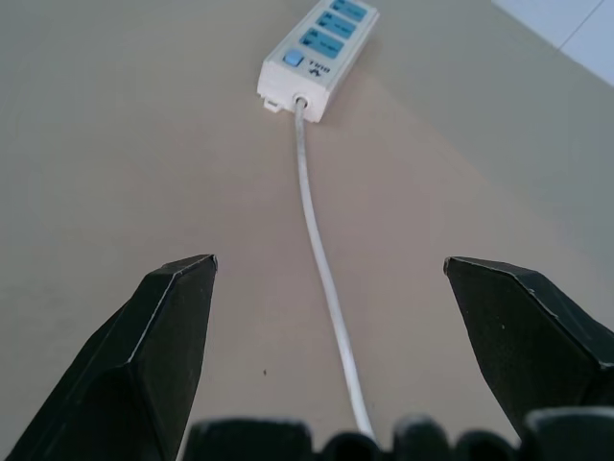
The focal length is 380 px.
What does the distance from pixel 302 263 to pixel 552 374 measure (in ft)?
0.626

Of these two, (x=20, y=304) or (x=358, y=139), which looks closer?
(x=20, y=304)

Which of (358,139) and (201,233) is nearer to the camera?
(201,233)

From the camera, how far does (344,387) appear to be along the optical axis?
0.704 ft

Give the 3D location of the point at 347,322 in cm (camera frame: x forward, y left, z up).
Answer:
(23.6, -2.8, -5.7)

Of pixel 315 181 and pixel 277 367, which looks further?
pixel 315 181

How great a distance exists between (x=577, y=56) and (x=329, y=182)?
50.0 cm

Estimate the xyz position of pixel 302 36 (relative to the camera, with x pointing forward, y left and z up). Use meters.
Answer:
(0.325, 0.000, 0.168)

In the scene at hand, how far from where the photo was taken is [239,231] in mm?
248

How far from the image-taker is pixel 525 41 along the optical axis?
1.832 ft

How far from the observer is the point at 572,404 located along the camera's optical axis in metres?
0.061

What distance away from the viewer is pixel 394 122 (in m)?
0.371

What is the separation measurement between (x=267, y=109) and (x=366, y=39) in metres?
0.129

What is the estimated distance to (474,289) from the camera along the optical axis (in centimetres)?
8.8

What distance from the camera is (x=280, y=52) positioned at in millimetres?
305

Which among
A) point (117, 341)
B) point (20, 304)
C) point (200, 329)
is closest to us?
point (117, 341)

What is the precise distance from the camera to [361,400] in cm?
21.1

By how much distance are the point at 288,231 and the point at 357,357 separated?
93 millimetres

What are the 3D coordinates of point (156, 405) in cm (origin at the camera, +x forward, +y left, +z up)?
(6.4, 2.5, -3.0)

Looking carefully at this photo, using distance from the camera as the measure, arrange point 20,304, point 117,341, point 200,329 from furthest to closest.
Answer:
point 20,304 → point 200,329 → point 117,341

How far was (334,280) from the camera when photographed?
25.0 centimetres

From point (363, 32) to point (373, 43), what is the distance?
6.8 cm

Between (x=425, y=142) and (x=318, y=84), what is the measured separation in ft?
0.435
